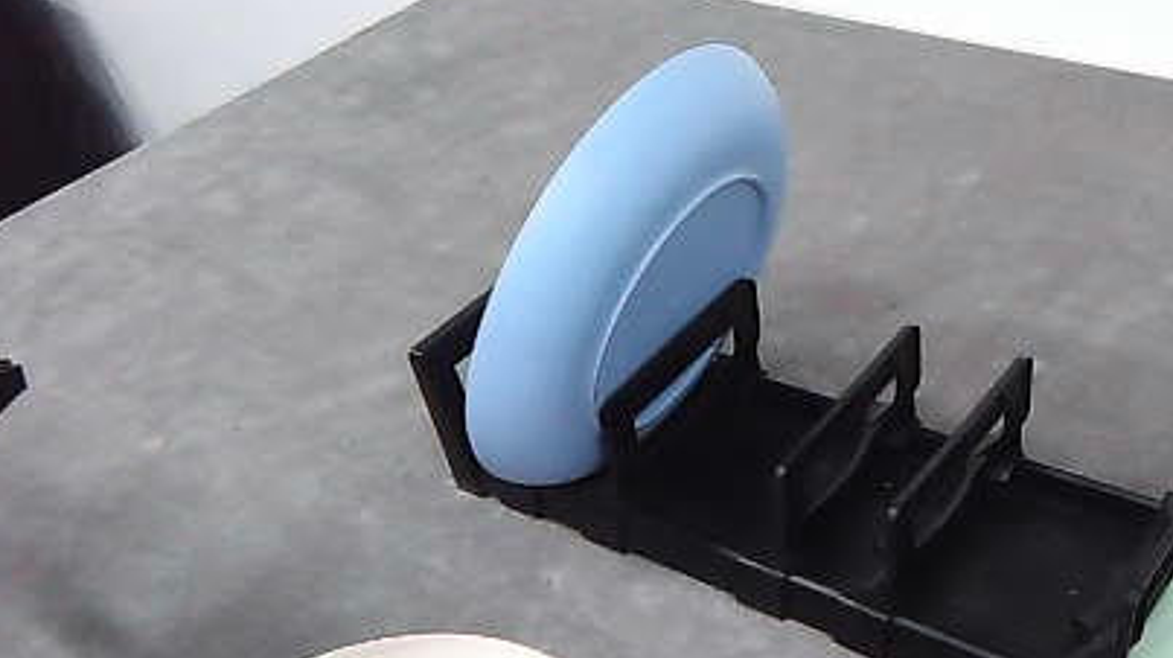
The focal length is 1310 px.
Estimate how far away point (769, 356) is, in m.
0.664
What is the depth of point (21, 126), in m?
1.642
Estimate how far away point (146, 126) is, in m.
1.669
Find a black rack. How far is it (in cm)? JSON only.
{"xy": [947, 554], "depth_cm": 53.9}
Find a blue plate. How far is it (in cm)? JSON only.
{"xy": [662, 205], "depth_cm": 47.5}
